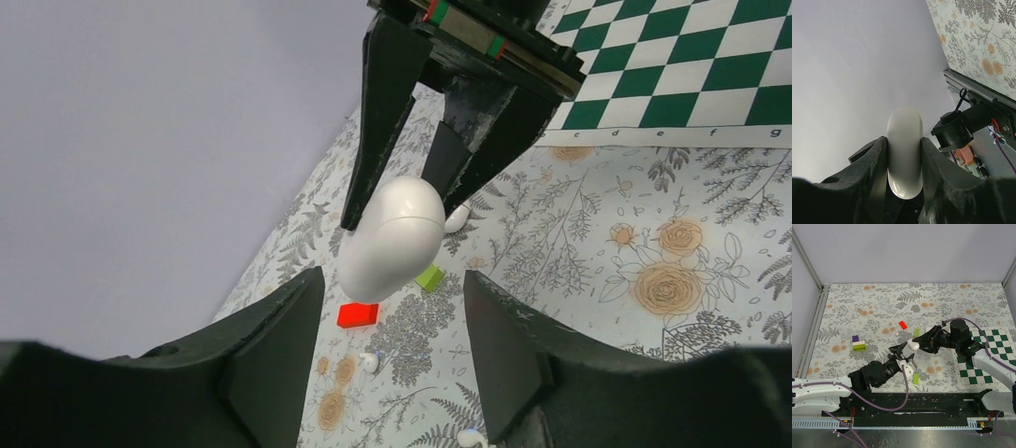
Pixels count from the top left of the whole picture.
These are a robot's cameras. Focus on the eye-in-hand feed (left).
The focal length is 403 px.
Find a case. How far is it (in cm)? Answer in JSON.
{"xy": [393, 241], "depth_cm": 13.9}
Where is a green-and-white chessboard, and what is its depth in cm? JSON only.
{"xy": [710, 66], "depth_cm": 34.2}
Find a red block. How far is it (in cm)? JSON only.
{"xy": [359, 316], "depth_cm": 44.5}
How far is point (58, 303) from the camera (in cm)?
55.8
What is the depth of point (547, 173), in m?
0.396
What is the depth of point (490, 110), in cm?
15.8
